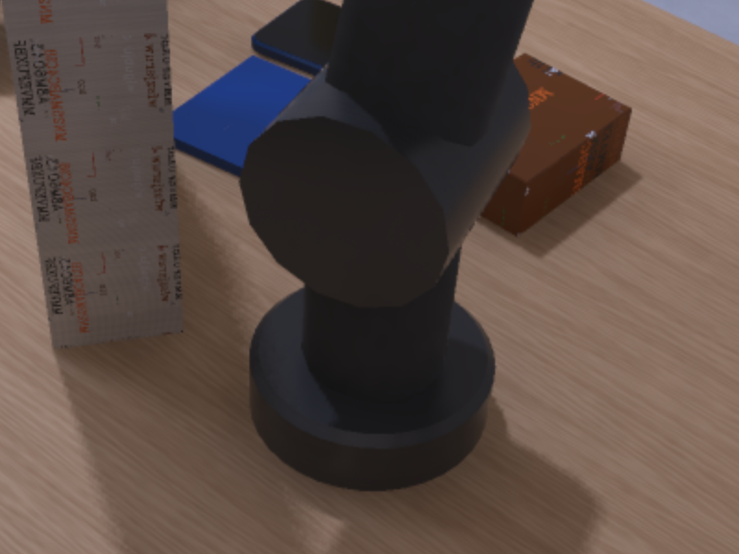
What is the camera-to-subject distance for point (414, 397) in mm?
530

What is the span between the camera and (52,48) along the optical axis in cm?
49.0

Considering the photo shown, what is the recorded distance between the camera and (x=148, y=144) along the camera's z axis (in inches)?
20.78

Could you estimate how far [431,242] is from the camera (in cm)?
44.2

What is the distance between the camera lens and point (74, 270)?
0.561 metres

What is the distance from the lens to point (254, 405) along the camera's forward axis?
54.8 centimetres

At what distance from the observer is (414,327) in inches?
19.86

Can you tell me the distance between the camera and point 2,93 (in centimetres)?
73.2

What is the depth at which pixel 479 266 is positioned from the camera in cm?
64.9

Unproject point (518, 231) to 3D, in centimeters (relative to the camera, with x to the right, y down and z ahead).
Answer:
(7.8, -2.4, 66.6)

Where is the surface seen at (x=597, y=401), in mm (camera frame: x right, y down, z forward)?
(105, 58, 583)
